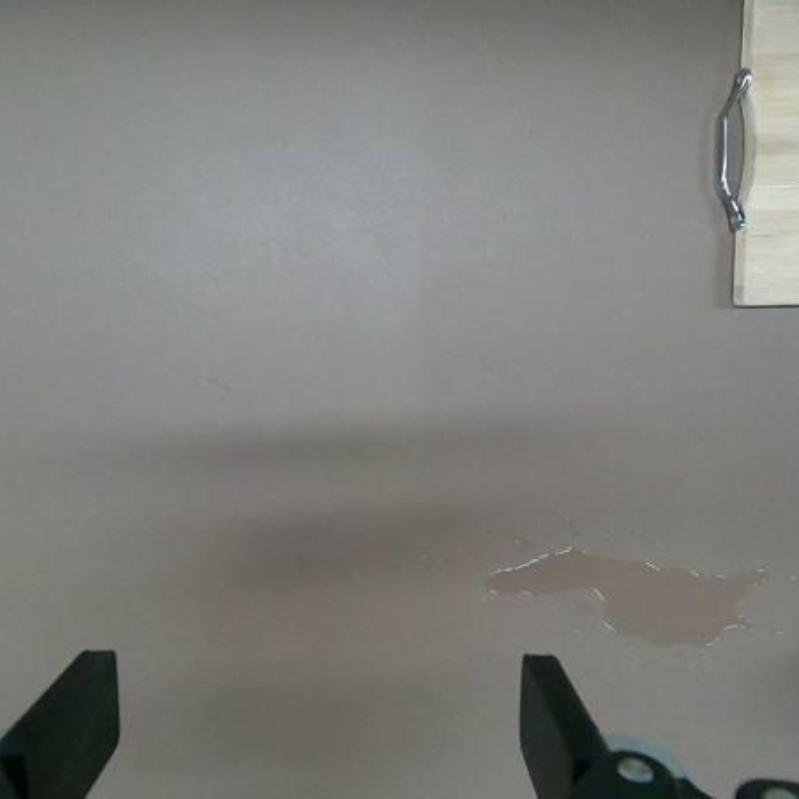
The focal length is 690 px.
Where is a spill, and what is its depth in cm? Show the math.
Pixel: (641, 591)
Edge pixels: (488, 579), (738, 611)
Size in the image = √((738 - 488)² + (611 - 579)²) = 252 px
Physical size ≈ 22.0 cm
Distance from the camera = focal length · physical size / size in the image = 690 · 22.0 / 252 = 60.2 cm
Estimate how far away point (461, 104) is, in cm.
51.5
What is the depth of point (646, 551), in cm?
57.2
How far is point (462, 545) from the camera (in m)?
0.57
